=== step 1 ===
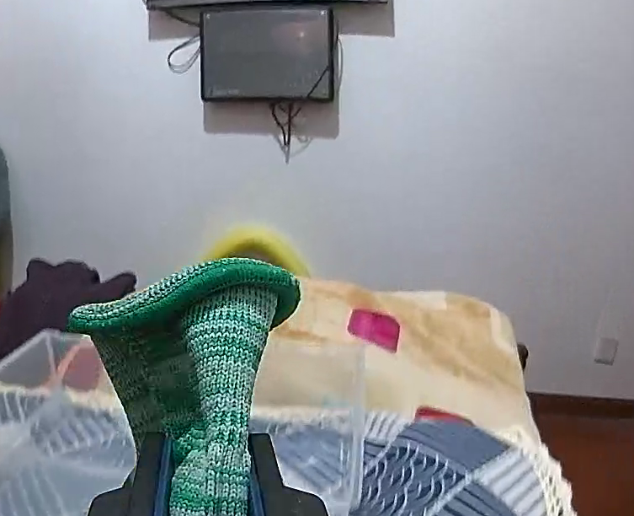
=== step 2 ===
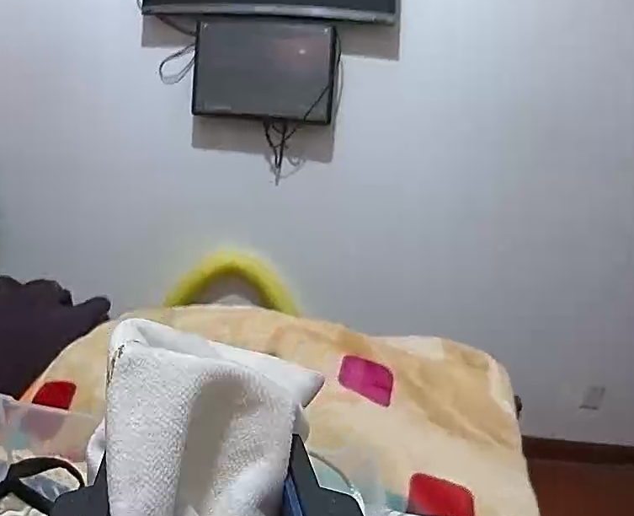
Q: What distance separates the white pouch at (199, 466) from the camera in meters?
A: 0.10 m
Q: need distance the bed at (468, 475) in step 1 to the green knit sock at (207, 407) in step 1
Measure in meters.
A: 0.25 m
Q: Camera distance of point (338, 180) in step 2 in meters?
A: 1.50 m
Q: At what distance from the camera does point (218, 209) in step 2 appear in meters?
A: 1.53 m
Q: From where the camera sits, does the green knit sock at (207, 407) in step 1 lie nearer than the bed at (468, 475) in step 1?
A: Yep
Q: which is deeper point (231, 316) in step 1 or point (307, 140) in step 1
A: Point (307, 140) in step 1
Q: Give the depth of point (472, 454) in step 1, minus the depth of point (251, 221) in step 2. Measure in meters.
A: -1.21 m
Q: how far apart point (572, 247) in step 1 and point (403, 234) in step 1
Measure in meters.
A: 0.58 m
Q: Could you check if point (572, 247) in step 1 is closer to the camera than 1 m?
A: Nope
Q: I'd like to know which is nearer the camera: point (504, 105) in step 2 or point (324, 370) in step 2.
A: Point (324, 370) in step 2
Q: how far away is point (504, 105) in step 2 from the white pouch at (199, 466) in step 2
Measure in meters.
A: 1.54 m
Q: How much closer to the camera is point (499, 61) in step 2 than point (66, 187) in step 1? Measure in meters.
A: 0.23 m
